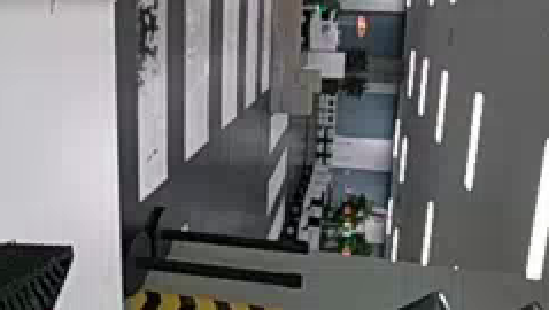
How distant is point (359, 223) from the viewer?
10828mm

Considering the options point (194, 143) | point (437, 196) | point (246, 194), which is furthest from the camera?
point (437, 196)

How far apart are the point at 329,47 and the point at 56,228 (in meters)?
9.786

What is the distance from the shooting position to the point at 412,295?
2.862 metres

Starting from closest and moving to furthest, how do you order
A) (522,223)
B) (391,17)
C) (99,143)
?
1. (99,143)
2. (522,223)
3. (391,17)

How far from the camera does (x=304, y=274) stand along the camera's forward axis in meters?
3.020

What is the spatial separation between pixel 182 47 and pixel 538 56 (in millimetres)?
3191

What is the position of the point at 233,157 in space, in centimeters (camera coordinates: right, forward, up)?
(-40.5, 483.9, -1.7)

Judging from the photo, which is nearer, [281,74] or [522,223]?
[522,223]

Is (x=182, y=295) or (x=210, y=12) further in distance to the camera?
(x=210, y=12)

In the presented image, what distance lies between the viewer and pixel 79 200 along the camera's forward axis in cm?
60.2

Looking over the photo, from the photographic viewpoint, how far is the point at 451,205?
7.409m

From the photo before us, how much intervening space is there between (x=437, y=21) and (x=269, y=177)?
469.6 centimetres

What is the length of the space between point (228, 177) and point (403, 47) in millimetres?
8528

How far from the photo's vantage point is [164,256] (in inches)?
122.09

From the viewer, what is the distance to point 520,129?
4.783 meters

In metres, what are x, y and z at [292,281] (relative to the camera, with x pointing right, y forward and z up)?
(0.086, 2.495, -0.610)

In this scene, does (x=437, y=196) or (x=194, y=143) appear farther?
(x=437, y=196)

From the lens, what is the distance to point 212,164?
409.4 cm

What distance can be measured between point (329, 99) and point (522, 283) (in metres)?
10.041

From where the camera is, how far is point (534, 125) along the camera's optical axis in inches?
175.05

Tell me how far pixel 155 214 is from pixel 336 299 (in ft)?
3.686

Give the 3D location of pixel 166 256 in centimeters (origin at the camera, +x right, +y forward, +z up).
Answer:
(-67.3, 313.6, -62.3)
